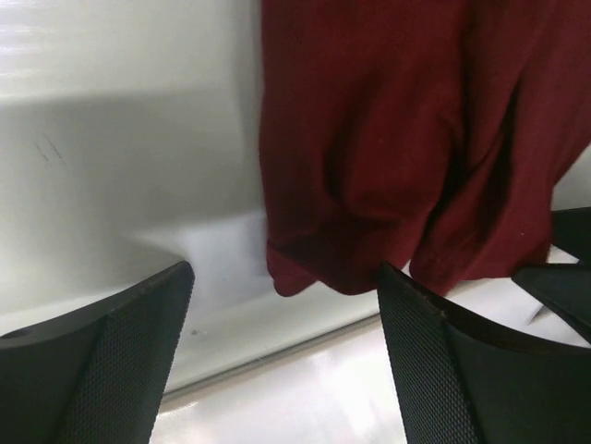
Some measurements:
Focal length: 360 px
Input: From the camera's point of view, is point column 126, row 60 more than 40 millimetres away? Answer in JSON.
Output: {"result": true}
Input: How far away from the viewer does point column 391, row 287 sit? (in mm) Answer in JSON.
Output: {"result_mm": 122}
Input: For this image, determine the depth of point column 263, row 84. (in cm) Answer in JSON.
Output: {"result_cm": 11.7}
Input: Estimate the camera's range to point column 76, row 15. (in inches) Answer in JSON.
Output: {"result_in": 3.4}
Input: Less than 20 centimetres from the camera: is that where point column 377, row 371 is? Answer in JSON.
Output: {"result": false}
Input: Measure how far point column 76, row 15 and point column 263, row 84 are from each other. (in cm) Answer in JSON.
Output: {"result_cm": 5.3}
